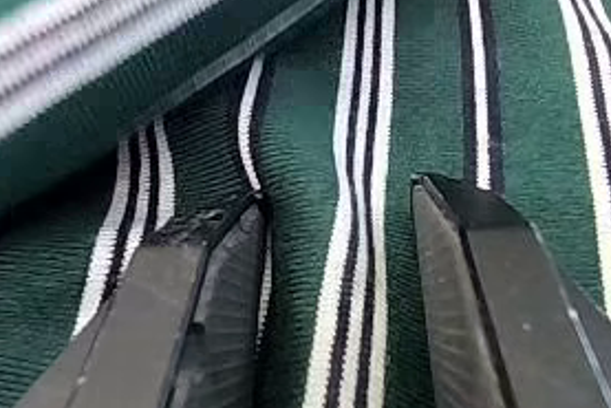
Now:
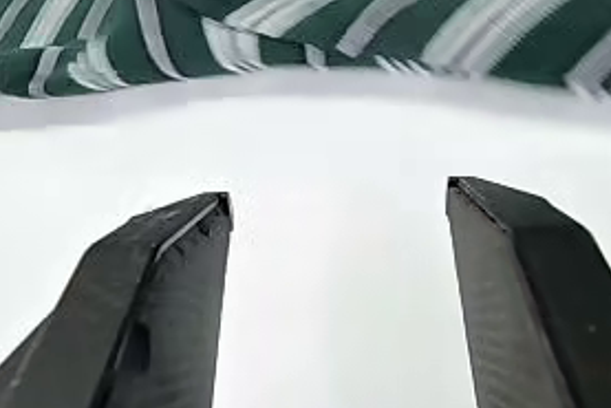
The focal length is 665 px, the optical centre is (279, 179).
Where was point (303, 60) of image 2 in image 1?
moved
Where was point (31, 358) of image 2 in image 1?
on the gripper
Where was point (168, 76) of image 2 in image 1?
moved
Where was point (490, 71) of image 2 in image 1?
moved
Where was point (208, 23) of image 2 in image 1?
moved
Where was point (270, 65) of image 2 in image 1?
moved
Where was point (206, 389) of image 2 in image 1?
on the gripper
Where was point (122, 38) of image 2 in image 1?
moved
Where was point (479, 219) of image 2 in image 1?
on the gripper
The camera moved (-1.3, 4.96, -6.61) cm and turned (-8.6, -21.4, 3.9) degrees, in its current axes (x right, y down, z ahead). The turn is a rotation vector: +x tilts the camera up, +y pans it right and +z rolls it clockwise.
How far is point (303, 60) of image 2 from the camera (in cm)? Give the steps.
Same point in image 1: it moved, so can't triangulate
Depth ≈ 18.2 cm
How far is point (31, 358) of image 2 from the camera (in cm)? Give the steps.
Same point in image 1: it moves with the camera, so can't triangulate
Depth ≈ 6.1 cm
